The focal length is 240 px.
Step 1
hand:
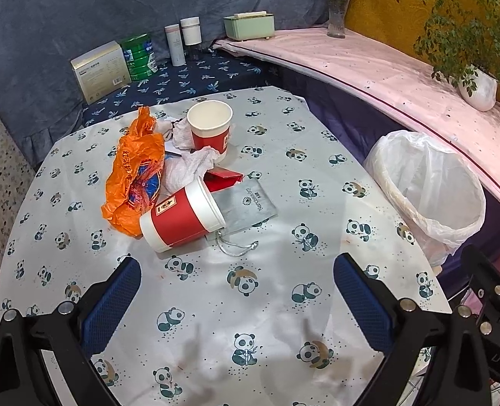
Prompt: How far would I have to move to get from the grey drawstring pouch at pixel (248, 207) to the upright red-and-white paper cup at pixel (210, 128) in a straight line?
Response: Roughly 118 millimeters in a straight line.

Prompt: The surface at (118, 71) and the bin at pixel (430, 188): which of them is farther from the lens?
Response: Farther: the surface at (118, 71)

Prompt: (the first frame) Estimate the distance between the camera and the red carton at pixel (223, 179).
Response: Its depth is about 338 millimeters.

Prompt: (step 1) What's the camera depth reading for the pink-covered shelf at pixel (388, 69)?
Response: I'd estimate 588 millimeters.

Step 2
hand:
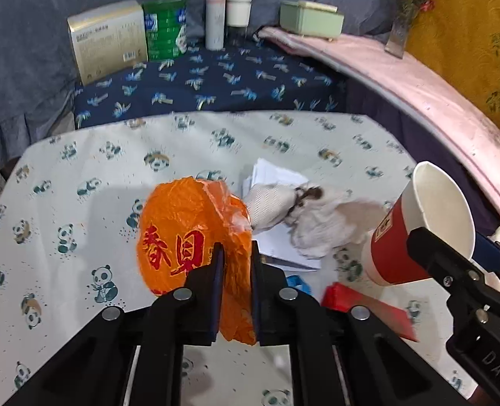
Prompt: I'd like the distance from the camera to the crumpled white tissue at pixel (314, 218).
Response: Depth: 187 millimeters.

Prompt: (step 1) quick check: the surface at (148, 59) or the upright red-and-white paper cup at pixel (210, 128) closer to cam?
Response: Closer: the upright red-and-white paper cup at pixel (210, 128)

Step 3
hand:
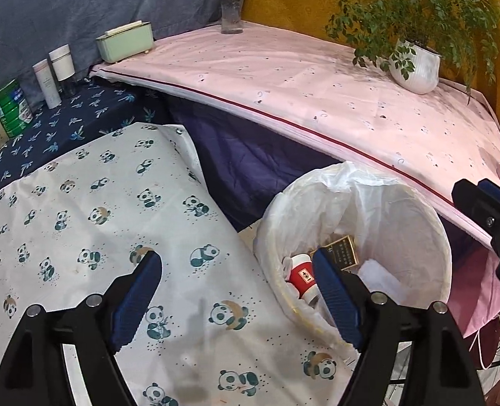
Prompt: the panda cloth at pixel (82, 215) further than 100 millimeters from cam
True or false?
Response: True

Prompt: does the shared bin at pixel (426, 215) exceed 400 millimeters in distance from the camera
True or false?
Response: False

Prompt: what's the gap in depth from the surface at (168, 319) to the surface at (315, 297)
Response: The gap is 157 millimeters.

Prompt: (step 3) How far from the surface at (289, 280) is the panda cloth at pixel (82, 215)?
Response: It comes to 342 millimeters.

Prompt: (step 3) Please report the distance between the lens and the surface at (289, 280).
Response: About 380 millimeters.

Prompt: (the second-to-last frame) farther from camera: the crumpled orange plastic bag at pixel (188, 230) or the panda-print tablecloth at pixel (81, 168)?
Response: It would be the panda-print tablecloth.

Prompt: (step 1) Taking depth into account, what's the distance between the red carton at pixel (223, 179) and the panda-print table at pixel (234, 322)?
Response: It comes to 198 millimeters.

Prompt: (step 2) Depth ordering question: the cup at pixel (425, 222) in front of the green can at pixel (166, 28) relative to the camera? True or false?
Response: True

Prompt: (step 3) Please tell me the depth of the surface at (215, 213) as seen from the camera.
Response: It's about 291 millimeters away.

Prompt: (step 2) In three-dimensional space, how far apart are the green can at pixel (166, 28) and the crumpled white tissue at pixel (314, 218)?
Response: About 617 millimeters, straight-line.

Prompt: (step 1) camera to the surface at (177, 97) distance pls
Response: Depth: 630 millimeters.

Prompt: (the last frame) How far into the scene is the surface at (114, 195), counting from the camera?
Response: It's about 299 millimeters away.

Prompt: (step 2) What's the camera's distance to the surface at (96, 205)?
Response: The depth is 217 millimeters.

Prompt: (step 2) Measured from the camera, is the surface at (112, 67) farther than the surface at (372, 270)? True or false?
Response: True

